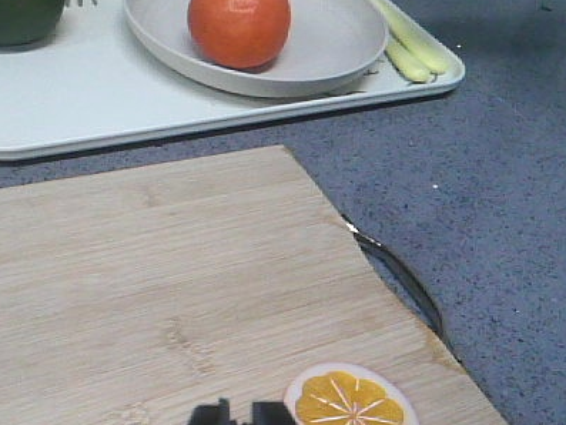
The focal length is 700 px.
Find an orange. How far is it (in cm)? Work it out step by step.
Pixel: (240, 16)
Edge pixels: (188, 23), (290, 23)
Size in pixels = 290 - 188 = 102 px
Actual size ~ 6.9 cm
Depth = focal length * actual size / size in pixels = 700 * 6.9 / 102 = 47.4 cm
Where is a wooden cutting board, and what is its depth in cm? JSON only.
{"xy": [2, 355], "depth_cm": 29.7}
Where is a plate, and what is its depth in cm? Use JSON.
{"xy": [338, 33], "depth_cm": 56.8}
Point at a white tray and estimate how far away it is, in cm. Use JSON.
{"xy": [84, 90], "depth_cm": 46.2}
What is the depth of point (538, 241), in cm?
41.9
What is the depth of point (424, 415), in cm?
30.4
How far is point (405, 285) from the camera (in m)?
0.375
